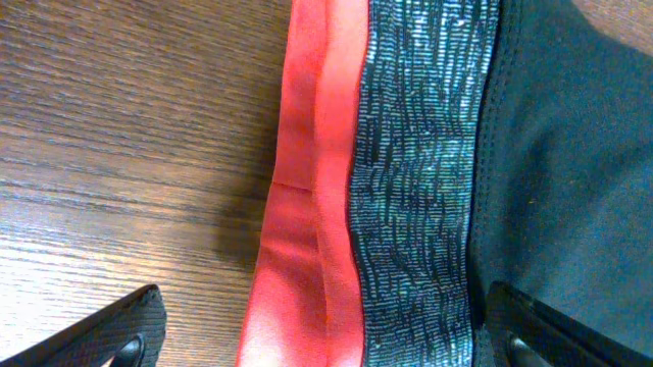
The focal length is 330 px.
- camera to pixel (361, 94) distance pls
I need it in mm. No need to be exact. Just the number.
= 104
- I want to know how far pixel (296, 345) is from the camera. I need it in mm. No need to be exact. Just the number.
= 107
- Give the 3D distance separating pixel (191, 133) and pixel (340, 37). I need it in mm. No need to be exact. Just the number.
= 57
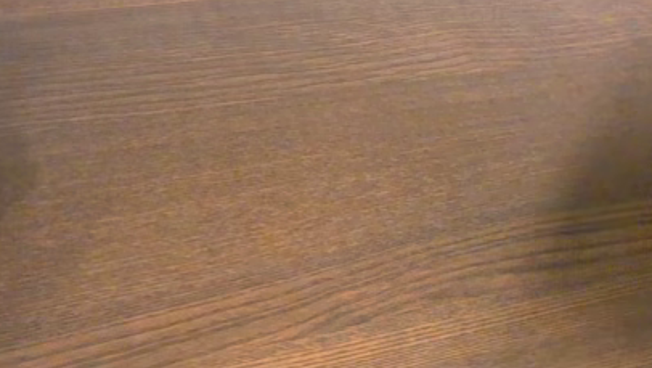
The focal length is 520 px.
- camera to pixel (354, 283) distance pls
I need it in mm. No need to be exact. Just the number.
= 310
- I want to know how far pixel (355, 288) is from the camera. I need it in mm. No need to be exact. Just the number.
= 309
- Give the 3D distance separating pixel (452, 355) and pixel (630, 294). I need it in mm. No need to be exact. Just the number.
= 128
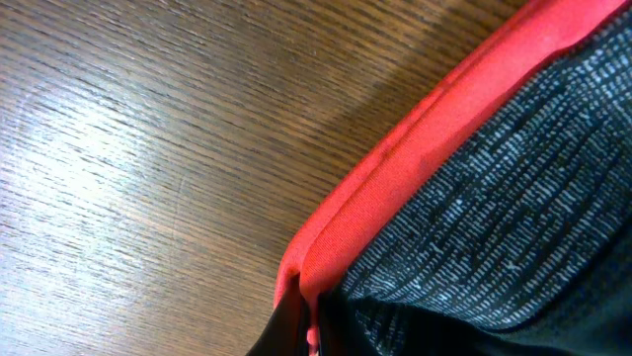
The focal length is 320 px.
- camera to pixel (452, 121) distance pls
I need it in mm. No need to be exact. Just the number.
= 68
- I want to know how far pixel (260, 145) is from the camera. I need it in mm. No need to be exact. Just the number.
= 81
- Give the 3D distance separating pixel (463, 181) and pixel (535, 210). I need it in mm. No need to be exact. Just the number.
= 19
